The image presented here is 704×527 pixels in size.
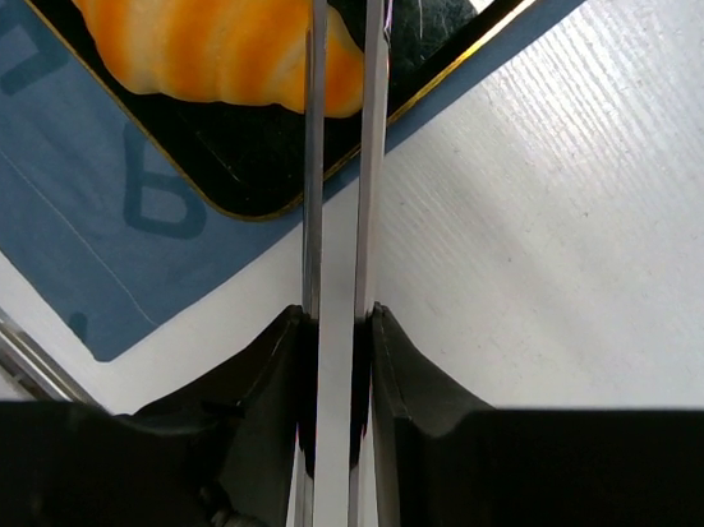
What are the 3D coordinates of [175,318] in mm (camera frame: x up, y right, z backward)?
(-31, -99, -283)

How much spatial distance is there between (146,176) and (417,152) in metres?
0.14

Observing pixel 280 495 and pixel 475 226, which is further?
pixel 475 226

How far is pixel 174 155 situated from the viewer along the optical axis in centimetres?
22.6

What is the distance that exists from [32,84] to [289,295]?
0.536 ft

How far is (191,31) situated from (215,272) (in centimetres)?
12.6

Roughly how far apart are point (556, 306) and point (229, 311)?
17.0cm

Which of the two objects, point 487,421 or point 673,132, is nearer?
point 487,421

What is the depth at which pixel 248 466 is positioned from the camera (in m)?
0.07

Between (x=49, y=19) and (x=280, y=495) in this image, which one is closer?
(x=280, y=495)

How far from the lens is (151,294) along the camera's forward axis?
0.913 feet

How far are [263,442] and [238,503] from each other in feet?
0.06

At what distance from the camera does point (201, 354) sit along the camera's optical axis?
0.29 metres

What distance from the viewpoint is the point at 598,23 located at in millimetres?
196

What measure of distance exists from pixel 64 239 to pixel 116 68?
122 mm

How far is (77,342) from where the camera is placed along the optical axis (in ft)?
0.99

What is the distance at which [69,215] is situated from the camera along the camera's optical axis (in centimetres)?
27.0

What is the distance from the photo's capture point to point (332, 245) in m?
0.25

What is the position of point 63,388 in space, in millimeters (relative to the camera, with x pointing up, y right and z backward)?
(-80, -184, -319)

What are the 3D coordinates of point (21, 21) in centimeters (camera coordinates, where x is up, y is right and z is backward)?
(11.3, -15.4, -23.2)

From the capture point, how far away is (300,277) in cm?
25.8

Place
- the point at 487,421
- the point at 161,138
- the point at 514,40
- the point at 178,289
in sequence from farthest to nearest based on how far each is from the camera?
the point at 178,289 > the point at 161,138 > the point at 514,40 > the point at 487,421

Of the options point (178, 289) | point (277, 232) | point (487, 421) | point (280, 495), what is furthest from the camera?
point (178, 289)
